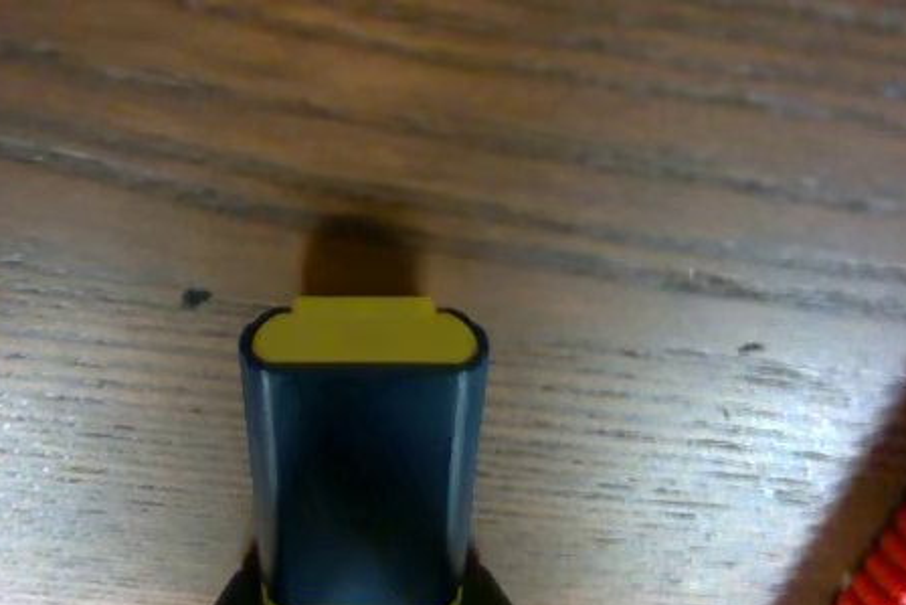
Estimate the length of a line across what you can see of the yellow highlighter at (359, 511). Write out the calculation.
Actual size: about 2.3 cm
Opposite edges: (253, 511), (470, 511)
Apparent size = 470 - 253 = 217 px
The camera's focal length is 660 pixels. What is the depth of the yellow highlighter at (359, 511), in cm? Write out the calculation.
Depth = focal length * actual size / apparent size = 660 * 2.3 / 217 = 7.0 cm
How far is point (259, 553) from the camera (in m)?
0.073
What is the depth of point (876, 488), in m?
0.088
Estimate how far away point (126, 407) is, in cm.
8.2
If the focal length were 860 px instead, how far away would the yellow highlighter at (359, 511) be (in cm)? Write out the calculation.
Depth = focal length * actual size / apparent size = 860 * 2.3 / 217 = 9.1 cm
